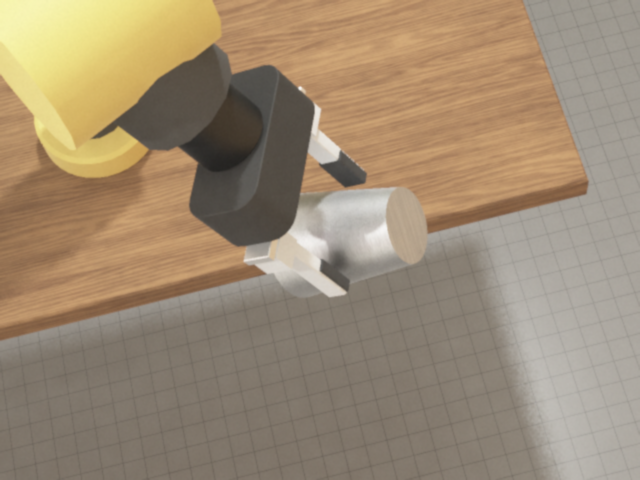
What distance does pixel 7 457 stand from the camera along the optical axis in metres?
2.097

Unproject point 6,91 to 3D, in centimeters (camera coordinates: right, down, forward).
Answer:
(-31.3, -14.8, 135.6)

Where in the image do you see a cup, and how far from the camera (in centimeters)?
(357, 233), 81.6 centimeters

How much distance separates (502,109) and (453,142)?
0.058 metres

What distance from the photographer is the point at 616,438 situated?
2.018 metres

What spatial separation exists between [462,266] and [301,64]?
0.888 meters

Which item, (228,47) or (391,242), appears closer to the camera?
(391,242)

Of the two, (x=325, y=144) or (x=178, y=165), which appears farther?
(x=178, y=165)

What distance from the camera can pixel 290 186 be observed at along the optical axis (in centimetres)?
76.2

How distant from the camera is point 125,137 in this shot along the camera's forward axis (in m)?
1.278

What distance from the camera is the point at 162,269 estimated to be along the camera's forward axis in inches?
49.36

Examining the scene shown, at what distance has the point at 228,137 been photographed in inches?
28.94

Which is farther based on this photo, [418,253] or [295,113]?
[418,253]

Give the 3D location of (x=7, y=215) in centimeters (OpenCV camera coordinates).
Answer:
(-29.8, -2.3, 129.4)

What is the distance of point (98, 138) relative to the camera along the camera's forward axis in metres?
1.281

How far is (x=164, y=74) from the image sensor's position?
68.3 cm

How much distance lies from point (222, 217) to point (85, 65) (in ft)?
0.450

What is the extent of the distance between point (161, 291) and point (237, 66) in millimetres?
245
